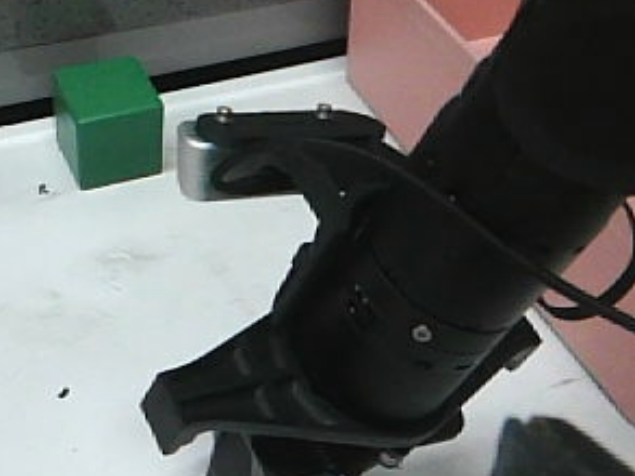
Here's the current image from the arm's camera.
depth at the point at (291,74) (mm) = 666
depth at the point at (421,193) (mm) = 293
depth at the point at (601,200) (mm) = 282
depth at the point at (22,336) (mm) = 495
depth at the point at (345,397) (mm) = 335
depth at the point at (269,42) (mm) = 660
